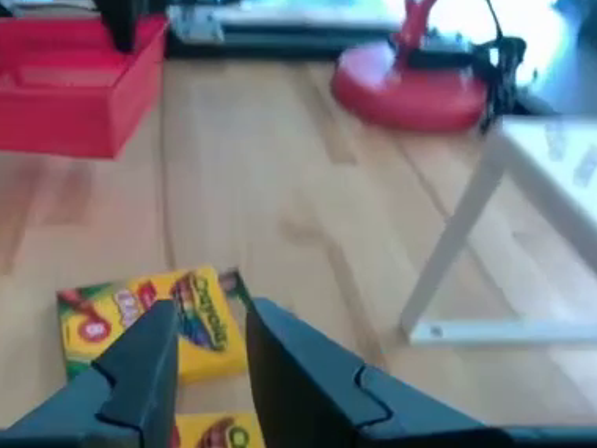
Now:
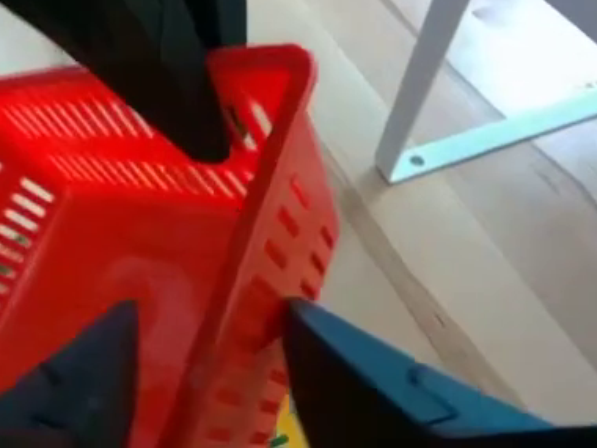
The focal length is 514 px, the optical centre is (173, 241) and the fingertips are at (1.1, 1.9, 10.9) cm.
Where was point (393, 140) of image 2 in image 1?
[416, 306]
